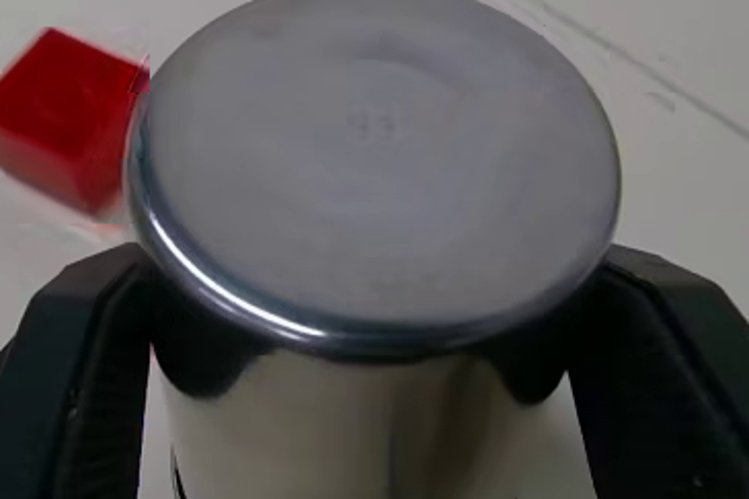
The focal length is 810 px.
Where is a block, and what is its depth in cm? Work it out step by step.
Position in the image: (56, 118)
Edge pixels: (35, 189), (88, 42)
Apparent size = √((88 − 35)² + (189 − 42)²) = 156 px
Physical size ≈ 3.9 cm
Depth = focal length × physical size ÷ apparent size = 810 × 3.9 ÷ 156 = 20.2 cm
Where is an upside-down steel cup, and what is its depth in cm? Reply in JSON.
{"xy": [368, 235], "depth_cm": 7.5}
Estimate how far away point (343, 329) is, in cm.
6.9
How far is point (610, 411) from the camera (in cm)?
8.1
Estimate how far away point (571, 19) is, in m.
0.238
